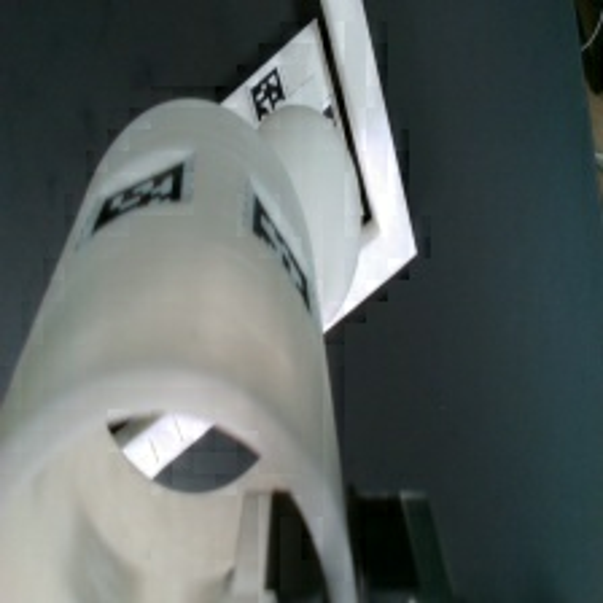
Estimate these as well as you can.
(1) Checking: how far is point [418, 87] from the shade near [189, 378] (millimeters)?
Solution: 283
(2) How far away does the shade near [189, 378] sit from the point where this was shot (millimeters)?
Solution: 64
(3) Could you check if point [453, 372] is closer to the camera than 200 millimeters?
Solution: nope
(4) In three-dimensional space, how far apart are point [170, 577] and point [520, 47] (millimeters)?
Solution: 313
(5) please estimate depth for point [195, 475]
Give it in millimeters.
Solution: 348
(6) Is the separation between point [520, 47] and the camera under 610 millimeters?
Solution: yep
(7) please estimate depth for point [426, 52]
Give it in millimeters.
Solution: 309
(8) Identify the one closer to the camera: point [170, 577] or point [418, 87].
Solution: point [170, 577]
